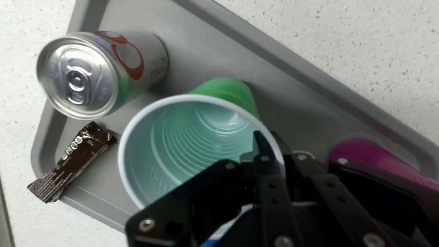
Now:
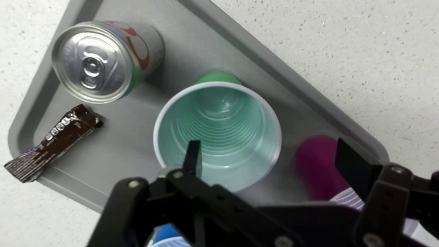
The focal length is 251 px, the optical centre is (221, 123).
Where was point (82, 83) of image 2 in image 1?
[69, 99]
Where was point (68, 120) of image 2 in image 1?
[80, 138]
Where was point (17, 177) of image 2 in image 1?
[40, 197]
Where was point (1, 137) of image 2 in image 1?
[26, 158]
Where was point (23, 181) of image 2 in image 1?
[45, 201]
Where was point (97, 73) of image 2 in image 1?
[83, 87]
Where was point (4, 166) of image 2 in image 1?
[28, 187]
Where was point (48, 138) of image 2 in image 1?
[64, 158]
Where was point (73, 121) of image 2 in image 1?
[85, 139]
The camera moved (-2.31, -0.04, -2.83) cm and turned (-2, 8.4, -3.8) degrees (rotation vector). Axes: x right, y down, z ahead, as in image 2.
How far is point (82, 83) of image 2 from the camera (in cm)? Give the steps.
Same point in image 1: (69, 99)
Lens distortion: small
Without the rotation = (69, 99) rotated by (2, -8.4, 3.8) degrees = (15, 74)
Shift in x = 15 − 82 = -67 px
Pixels from centre = 15 − 221 = -206 px
Depth = (focal length × move right − pixels from centre × move ahead) ÷ shift = (251 × (-2.31) − (-206) × (-2.83)) ÷ (-67) = (-579.81 − 582.98) ÷ (-67) = -1162.79 ÷ (-67) = 17.4 cm
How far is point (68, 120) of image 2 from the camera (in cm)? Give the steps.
Same point in image 1: (80, 138)
Lens distortion: small
Without the rotation = (80, 138) rotated by (2, -8.4, 3.8) degrees = (27, 119)
Shift in x = 27 − 68 = -41 px
Pixels from centre = 27 − 221 = -194 px
Depth = (focal length × move right − pixels from centre × move ahead) ÷ shift = (251 × (-2.31) − (-194) × (-2.83)) ÷ (-41) = (-579.81 − 549.02) ÷ (-41) = -1128.83 ÷ (-41) = 27.5 cm
